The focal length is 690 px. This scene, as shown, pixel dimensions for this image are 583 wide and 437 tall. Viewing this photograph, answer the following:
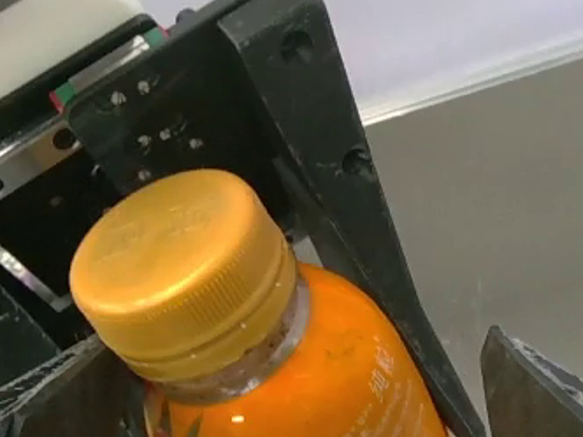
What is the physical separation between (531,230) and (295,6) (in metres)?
0.536

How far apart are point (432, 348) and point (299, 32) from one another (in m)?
0.083

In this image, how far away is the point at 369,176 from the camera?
167 mm

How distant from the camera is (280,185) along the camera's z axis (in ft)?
0.617

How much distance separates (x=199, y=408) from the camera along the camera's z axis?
0.436 feet

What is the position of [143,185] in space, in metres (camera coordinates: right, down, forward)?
(-0.036, -0.008, 0.169)

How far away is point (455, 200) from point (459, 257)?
65mm

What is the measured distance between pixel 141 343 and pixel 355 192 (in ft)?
0.222

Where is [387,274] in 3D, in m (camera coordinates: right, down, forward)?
(0.024, 0.014, 0.170)

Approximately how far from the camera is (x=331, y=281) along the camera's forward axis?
0.154 meters

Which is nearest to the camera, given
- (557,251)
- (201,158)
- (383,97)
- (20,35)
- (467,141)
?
(20,35)

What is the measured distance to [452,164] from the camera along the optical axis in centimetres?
70.3

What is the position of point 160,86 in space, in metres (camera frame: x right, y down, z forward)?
(-0.029, -0.029, 0.155)

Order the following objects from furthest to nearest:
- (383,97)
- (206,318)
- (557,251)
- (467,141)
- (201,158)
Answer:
(383,97) → (467,141) → (557,251) → (201,158) → (206,318)

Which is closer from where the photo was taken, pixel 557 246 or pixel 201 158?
pixel 201 158

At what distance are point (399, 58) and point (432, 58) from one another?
0.041 m

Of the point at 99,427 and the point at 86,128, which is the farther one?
the point at 86,128

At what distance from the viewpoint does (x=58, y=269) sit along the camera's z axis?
18.8 centimetres

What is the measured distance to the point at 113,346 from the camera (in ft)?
0.412

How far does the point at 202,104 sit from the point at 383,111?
2.141ft

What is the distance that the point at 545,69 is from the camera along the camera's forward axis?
2.415ft

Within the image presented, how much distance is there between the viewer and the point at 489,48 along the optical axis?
0.805m
